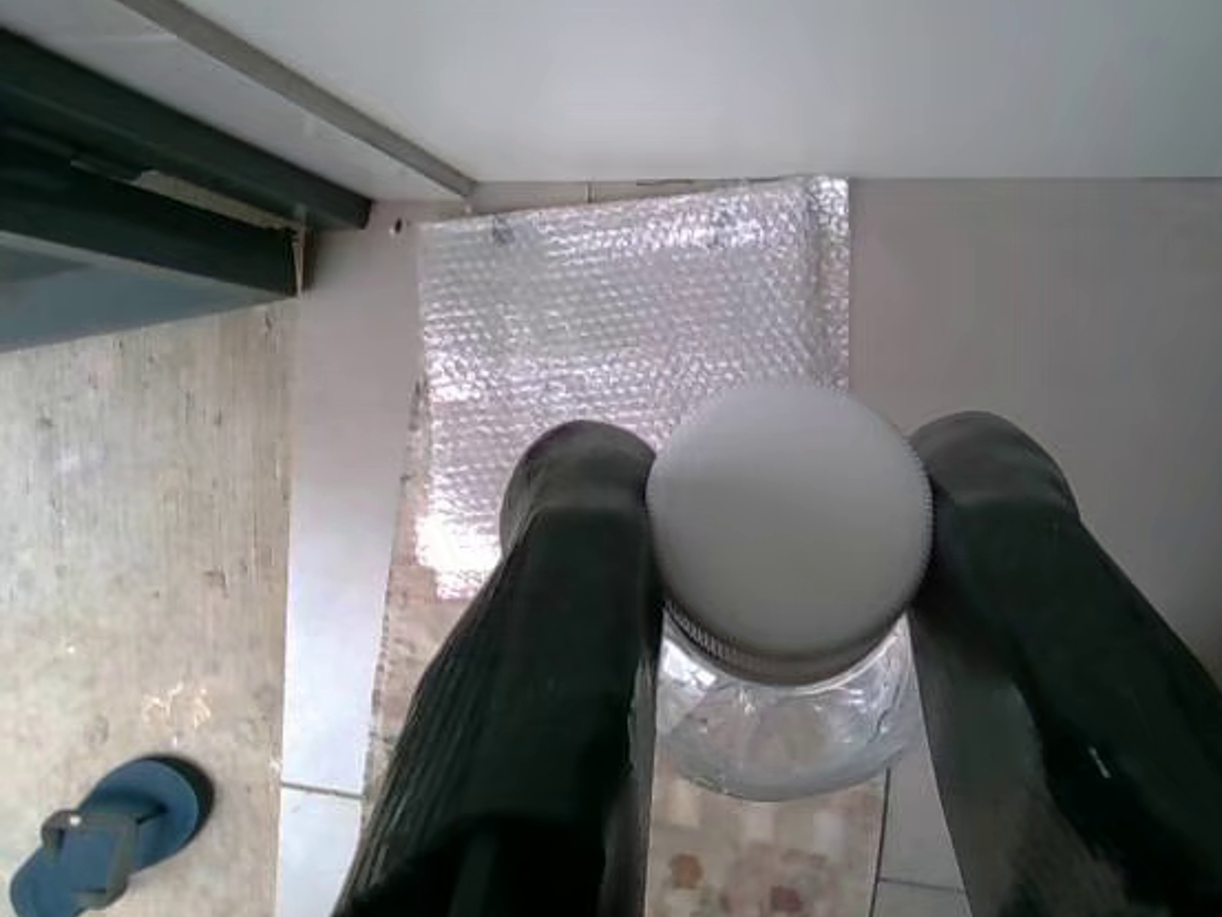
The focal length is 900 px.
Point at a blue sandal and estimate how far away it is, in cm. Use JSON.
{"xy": [102, 880], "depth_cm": 80.6}
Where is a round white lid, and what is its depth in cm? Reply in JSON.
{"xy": [789, 526], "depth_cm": 8.0}
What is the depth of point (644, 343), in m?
0.653
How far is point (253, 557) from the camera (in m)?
0.811
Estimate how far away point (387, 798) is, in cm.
5.9
